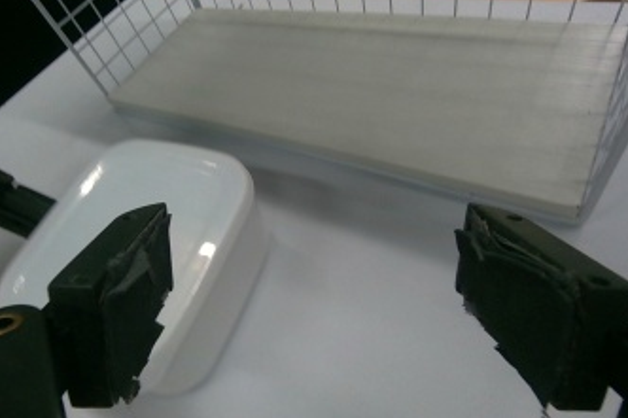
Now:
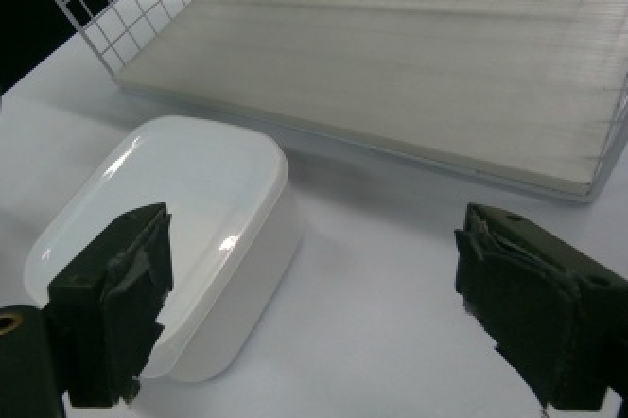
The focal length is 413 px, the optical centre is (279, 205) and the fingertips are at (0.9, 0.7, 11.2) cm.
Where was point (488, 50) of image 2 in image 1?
[478, 73]
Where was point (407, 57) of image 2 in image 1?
[399, 80]
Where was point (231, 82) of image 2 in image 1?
[225, 103]
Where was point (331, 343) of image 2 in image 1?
[311, 352]
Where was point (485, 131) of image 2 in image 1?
[476, 154]
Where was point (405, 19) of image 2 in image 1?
[396, 42]
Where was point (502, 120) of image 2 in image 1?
[493, 143]
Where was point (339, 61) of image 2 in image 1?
[332, 83]
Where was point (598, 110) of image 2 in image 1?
[584, 134]
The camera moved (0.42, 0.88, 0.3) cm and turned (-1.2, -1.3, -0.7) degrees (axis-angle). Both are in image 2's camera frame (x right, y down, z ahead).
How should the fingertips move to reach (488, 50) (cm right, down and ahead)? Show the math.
In image 1: (478, 73)
Lens distortion: small, but there's too little parallax to triangulate reliably
Depth: about 26.5 cm
Right of the camera: about 13.6 cm
Down from the camera: about -10.1 cm
Offset = (right, down, depth) - fingertips = (13.6, -10.1, 26.5) - (0.9, 0.7, 11.2) = (12.7, -10.8, 15.3) cm
Between the fingers? no
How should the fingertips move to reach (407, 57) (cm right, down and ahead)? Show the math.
In image 1: (399, 80)
Lens distortion: small
Without the rotation = (399, 80) rotated by (1.2, 1.3, 0.7) degrees = (412, 71)
Disparity in y = 71 - 57 = 14 px
Pixels from centre = 71 - 205 = -134 px
Depth = (focal length * move down - pixels from centre * move ahead) / disparity = (413 * 0.88 - (-134) * 0.3) / 14 = (363.44 - (-40.2)) / 14 = 403.64 / 14 = 28.8 cm
Right of the camera = (x - centre x) * depth / focal length = (407 - 279) * 28.8 / 413 = 8.9 cm
Down from the camera = (y - centre y) * depth / focal length = (57 - 205) * 28.8 / 413 = -10.3 cm
Offset = (right, down, depth) - fingertips = (8.9, -10.3, 28.8) - (0.9, 0.7, 11.2) = (8.0, -11.0, 17.6) cm
Between the fingers? no
